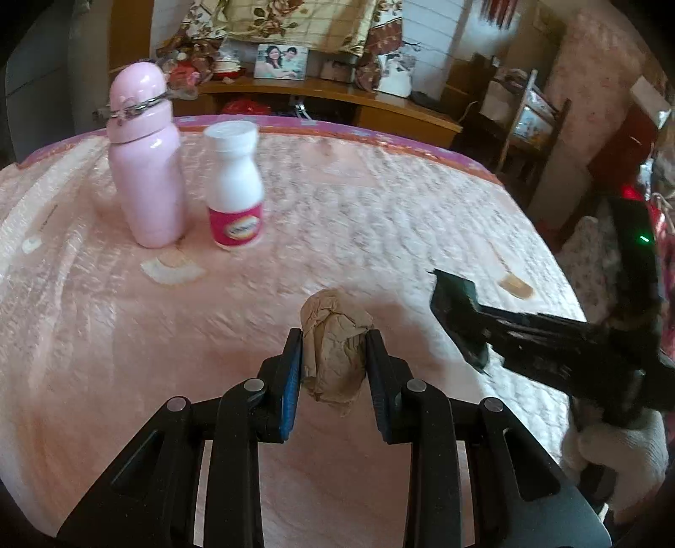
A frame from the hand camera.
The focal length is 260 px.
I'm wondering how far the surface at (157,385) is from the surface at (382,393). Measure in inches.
They're about 6.0 in apart.
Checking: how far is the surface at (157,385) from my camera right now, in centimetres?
It's about 13.5 cm away.
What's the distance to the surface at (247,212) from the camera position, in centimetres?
Close to 19.6 cm.
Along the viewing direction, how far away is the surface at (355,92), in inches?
That's 40.1 in.
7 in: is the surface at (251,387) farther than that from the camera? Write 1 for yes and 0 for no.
0
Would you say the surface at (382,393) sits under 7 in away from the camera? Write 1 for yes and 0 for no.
1
